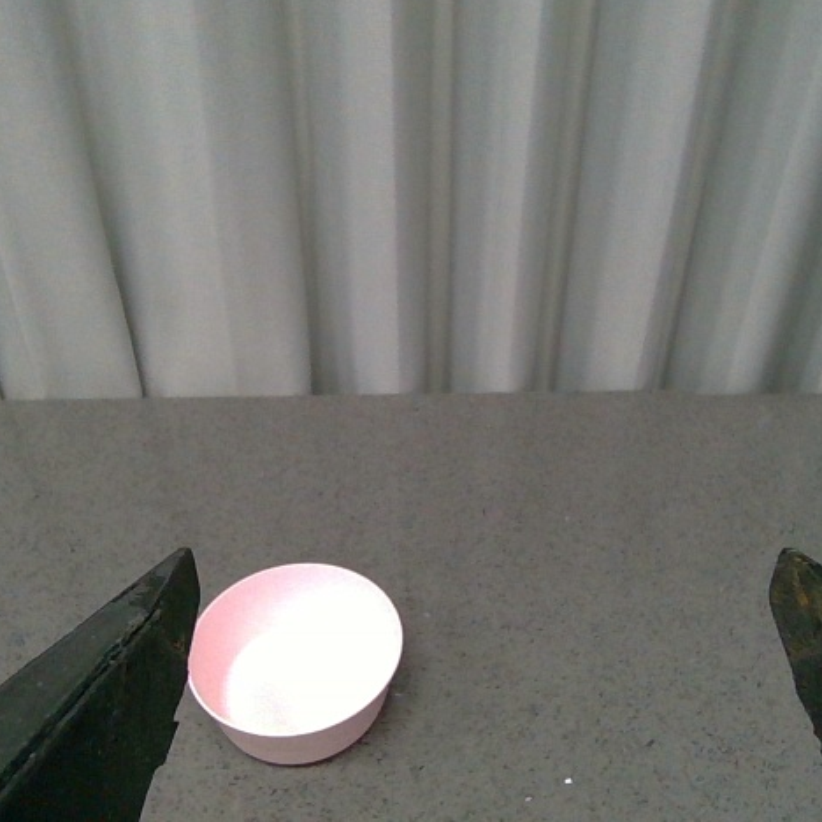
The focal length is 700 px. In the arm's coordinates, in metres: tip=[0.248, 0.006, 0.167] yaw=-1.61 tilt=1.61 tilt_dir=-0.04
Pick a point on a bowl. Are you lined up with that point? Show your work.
Bowl: pixel (294, 659)
Spot straight below the gripper: below the picture
Error right in the picture ≈ -0.089 m
Error up in the picture ≈ 0.236 m
Picture right, in the arm's axes = (cos(yaw), sin(yaw)) = (cos(-1.61), sin(-1.61)) = (-0.039, -0.999)
Picture up, in the arm's axes = (-sin(yaw), cos(yaw)) = (0.999, -0.039)
Move = error right * picture right + error up * picture up = -0.089 * (-0.039, -0.999) + 0.236 * (0.999, -0.039) = (0.239, 0.080) m
Target = tip + move = (0.248, 0.006) + (0.239, 0.080) = (0.487, 0.086) m
Length of the move = sqrt(0.239^2 + 0.080^2) = 0.252 m
Lined up (within 0.02 m)? 0.252 >= 0.02, so no
